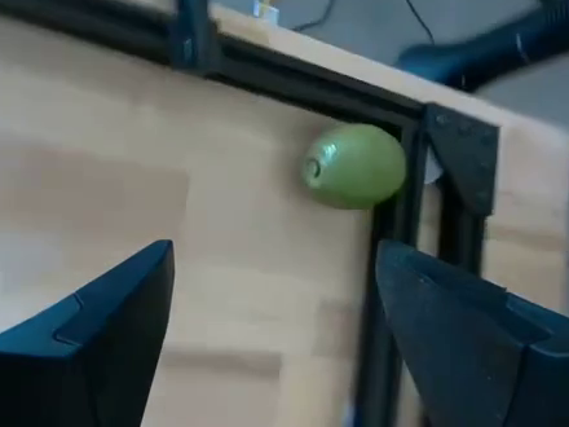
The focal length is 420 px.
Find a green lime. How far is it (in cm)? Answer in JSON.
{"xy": [356, 159], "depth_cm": 22.4}
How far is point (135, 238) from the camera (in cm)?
21.5
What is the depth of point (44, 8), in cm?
19.6
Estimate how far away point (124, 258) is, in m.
0.213
